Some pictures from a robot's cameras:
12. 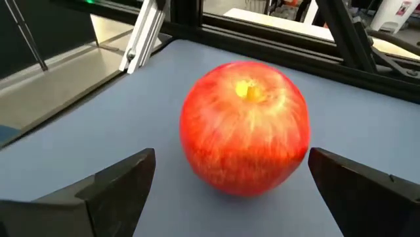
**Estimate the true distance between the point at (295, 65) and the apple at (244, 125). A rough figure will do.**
18 cm.

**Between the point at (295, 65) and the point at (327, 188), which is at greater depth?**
The point at (295, 65).

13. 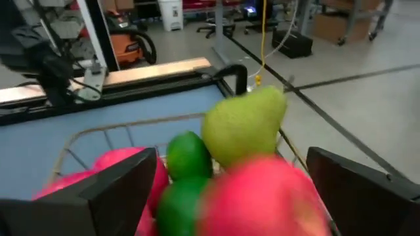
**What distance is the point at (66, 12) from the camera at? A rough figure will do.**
215 cm.

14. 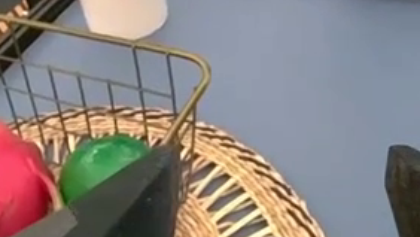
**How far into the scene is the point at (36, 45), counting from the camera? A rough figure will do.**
54 cm.

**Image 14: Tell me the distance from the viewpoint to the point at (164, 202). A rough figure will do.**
9 cm.

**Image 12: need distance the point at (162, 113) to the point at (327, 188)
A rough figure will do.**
13 cm.

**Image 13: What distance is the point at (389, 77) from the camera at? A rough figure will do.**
214 cm.

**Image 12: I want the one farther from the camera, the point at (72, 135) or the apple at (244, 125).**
The point at (72, 135).

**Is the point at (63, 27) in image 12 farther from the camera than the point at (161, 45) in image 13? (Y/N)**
N.

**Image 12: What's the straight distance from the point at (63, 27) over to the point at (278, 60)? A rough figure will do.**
207 cm.

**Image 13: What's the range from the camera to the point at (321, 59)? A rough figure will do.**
253 cm.

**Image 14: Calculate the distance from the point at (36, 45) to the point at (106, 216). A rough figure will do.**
50 cm.

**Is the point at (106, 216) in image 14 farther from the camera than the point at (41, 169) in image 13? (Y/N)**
N.

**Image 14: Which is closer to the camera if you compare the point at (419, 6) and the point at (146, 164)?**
The point at (146, 164).

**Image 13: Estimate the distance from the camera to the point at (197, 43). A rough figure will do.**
299 cm.

